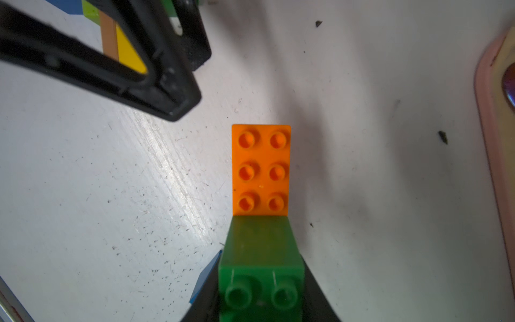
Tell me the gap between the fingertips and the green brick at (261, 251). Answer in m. Approximately 0.030 metres
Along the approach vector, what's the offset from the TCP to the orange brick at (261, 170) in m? Approximately 0.017 metres
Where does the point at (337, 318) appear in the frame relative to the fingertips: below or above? Below
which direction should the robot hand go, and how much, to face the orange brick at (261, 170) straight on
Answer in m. Right: 0.001 metres / up: 0.042 metres
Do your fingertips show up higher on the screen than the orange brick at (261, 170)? No
